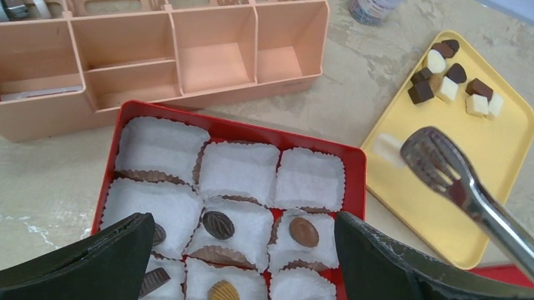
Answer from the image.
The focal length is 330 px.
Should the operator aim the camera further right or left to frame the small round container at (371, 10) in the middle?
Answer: right
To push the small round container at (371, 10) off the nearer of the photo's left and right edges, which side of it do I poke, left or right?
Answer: left
